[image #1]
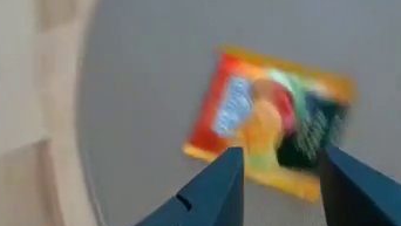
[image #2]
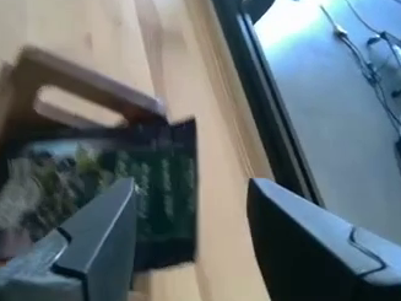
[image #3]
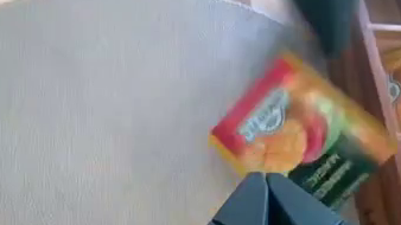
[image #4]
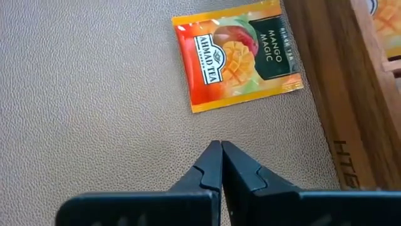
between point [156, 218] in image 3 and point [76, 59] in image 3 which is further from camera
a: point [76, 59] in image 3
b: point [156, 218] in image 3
a
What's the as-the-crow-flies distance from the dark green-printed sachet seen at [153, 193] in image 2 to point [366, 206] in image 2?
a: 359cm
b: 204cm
b
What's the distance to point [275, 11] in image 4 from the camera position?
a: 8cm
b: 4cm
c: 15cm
c
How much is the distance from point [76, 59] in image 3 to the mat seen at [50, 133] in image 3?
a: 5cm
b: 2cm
a
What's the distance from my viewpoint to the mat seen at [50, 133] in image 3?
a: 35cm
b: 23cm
b
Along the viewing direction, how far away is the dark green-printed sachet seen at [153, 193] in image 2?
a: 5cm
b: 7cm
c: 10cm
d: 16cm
d
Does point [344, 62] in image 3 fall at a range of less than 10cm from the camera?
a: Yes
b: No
b
